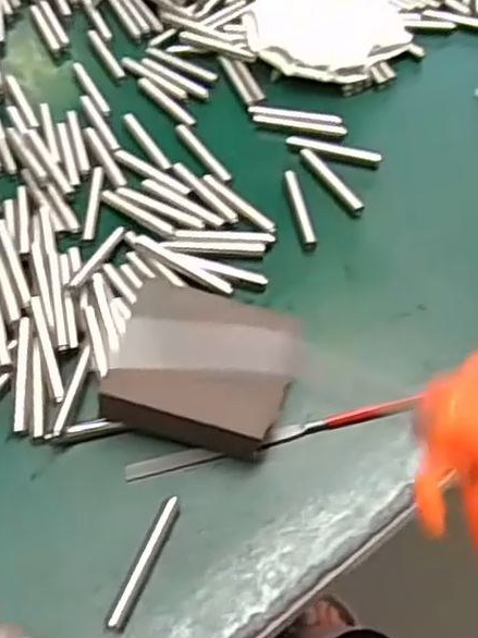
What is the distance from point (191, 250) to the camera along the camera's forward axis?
41.9cm

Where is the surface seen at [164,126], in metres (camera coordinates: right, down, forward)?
(-0.048, -0.124, 0.489)

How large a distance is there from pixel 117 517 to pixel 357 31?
362 millimetres

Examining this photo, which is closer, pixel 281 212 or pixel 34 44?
pixel 281 212

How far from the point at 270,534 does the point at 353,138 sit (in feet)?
0.858

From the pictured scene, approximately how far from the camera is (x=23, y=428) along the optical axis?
1.172 feet

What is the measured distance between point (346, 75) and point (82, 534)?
336mm

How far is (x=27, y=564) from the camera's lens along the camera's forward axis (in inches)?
12.85

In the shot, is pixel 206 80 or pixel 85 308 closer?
pixel 85 308

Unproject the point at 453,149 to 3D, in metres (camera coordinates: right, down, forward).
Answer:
(0.135, -0.107, 0.477)

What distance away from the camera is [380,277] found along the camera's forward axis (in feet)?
1.375

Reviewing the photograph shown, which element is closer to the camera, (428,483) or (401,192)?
(428,483)

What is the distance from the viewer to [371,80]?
0.513 m

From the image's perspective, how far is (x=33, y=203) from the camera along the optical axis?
442 millimetres

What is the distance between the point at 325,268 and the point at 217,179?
9.0cm

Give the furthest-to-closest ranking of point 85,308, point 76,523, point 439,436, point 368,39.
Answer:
point 368,39
point 85,308
point 76,523
point 439,436

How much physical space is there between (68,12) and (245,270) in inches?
11.31

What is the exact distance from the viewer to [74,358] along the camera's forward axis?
375 millimetres

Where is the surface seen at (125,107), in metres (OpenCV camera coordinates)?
(-0.075, -0.140, 0.499)

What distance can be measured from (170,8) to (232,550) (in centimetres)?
40.4

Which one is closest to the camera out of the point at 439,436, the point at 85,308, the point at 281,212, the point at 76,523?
the point at 439,436

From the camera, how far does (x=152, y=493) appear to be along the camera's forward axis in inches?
13.41

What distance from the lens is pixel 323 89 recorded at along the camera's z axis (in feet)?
1.683
